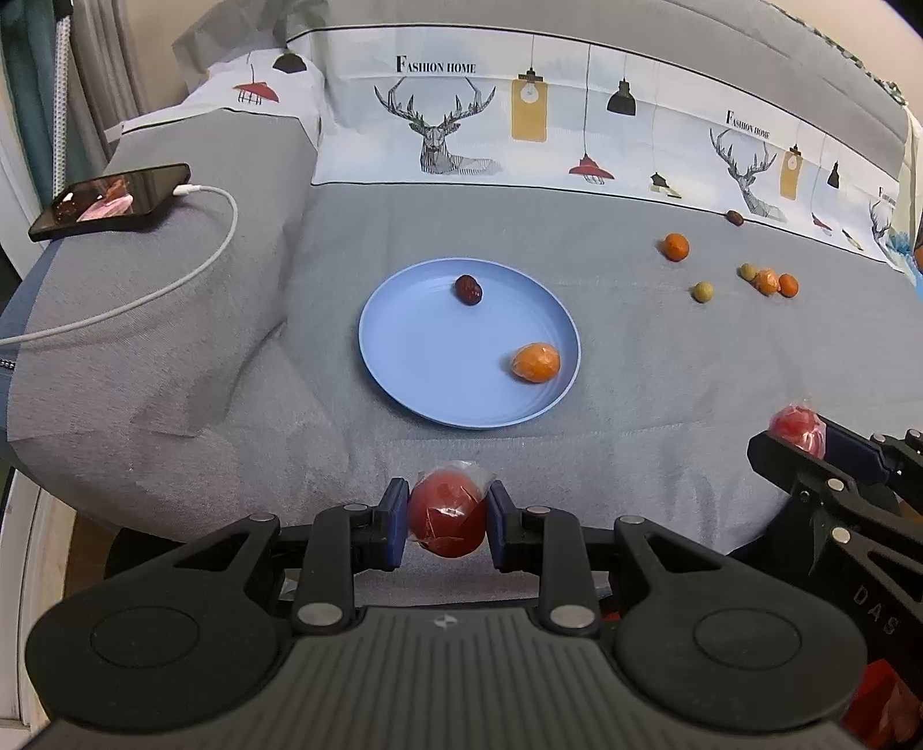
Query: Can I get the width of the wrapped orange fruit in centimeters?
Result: approximately 4.4 cm
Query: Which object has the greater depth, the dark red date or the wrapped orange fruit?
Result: the dark red date
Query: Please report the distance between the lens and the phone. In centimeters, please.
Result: approximately 24.1 cm
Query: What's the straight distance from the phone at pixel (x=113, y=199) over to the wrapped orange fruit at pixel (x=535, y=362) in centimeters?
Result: approximately 38.5 cm
